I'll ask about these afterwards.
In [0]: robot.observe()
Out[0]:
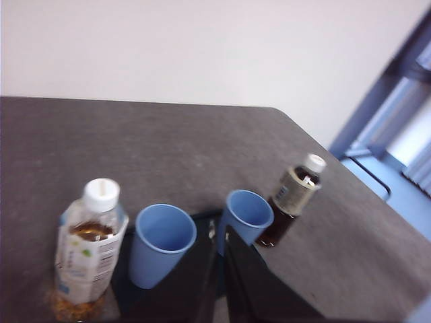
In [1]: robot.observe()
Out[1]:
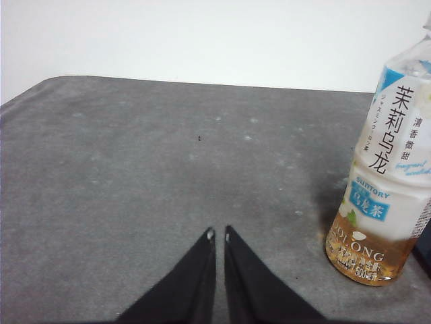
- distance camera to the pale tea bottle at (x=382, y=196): 21.9 cm
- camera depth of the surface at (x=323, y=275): 26.9 cm
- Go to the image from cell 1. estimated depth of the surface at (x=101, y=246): 28.3 cm
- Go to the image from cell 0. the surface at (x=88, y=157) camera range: 63.7 cm
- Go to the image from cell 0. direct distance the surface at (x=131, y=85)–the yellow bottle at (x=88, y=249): 62.4 cm
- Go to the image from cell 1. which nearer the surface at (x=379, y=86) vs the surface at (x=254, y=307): the surface at (x=254, y=307)
